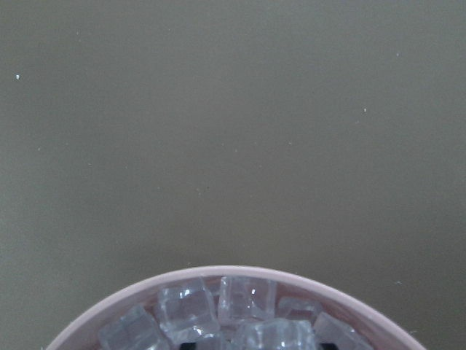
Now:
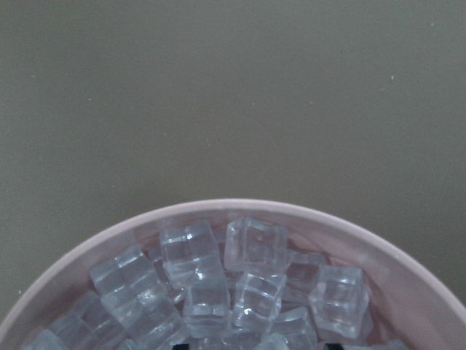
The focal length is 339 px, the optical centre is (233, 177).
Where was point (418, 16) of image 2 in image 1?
[382, 48]
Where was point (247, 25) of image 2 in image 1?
[222, 79]
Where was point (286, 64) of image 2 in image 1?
[262, 110]
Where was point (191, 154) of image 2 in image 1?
[184, 204]
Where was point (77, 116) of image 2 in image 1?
[79, 180]
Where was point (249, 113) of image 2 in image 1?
[233, 159]
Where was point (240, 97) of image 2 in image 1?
[223, 146]
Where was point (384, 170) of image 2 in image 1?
[369, 200]
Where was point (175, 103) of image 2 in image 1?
[165, 158]
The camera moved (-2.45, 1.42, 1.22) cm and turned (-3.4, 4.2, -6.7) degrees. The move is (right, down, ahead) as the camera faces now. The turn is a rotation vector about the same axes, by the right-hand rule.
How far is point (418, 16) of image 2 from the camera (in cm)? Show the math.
Match in image 1: (382, 48)
Lens distortion: small
With the camera's turn undone = (382, 48) rotated by (3.4, -4.2, 6.7) degrees = (371, 46)
Parallax in x = 371 - 418 = -47 px
Pixels from centre = 371 - 233 = 138 px
Depth = (focal length * move right - pixels from centre * move ahead) / parallax = (339 * (-2.45) - 138 * 1.22) / (-47) = (-830.55 - 168.36) / (-47) = -998.91 / (-47) = 21.3 cm
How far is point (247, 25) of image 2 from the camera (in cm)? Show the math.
Match in image 1: (222, 79)
Lens distortion: small
With the camera's turn undone = (222, 79) rotated by (3.4, -4.2, 6.7) degrees = (210, 54)
Parallax in x = 210 - 247 = -37 px
Pixels from centre = 210 - 233 = -23 px
Depth = (focal length * move right - pixels from centre * move ahead) / parallax = (339 * (-2.45) - (-23) * 1.22) / (-37) = (-830.55 - (-28.06)) / (-37) = -802.49 / (-37) = 21.7 cm
